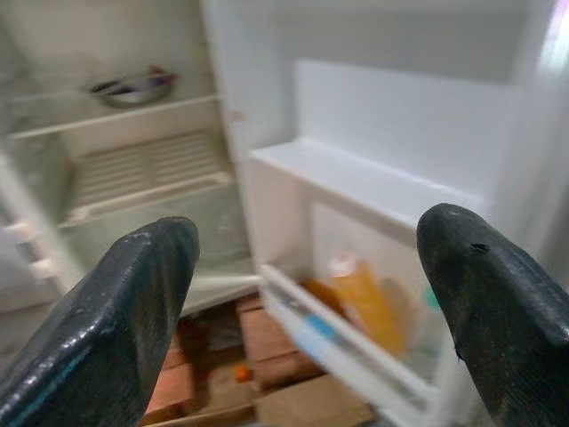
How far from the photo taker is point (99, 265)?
6.8 cm

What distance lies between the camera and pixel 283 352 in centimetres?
79.5

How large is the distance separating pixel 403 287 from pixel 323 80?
298mm

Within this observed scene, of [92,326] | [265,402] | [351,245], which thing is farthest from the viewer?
[265,402]

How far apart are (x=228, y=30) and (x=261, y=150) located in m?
0.16

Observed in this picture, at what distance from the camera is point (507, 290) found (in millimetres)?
65

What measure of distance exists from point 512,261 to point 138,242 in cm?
7.3

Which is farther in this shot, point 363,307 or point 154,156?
point 154,156

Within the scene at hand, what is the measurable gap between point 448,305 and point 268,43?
0.46 m

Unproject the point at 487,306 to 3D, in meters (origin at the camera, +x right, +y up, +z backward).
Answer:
(0.039, -0.018, -0.071)

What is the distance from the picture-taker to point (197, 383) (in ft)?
2.85

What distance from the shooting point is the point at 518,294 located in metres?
0.06

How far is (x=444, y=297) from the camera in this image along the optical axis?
0.09 m

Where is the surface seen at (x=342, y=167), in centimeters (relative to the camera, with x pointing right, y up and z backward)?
(6.9, 5.7, -45.5)

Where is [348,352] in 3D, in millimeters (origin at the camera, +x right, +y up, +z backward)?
(89, -206, -533)

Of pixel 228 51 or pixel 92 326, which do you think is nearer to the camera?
pixel 92 326

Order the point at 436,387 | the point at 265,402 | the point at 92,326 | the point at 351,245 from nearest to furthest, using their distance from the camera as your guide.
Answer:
1. the point at 92,326
2. the point at 436,387
3. the point at 351,245
4. the point at 265,402

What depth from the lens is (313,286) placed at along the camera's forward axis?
69.0 centimetres

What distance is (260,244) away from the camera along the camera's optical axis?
2.062 feet

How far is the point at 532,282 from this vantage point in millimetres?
63

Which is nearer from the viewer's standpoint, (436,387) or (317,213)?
(436,387)

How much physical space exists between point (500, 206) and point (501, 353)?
0.806 ft

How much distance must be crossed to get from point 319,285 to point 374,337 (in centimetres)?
19.9
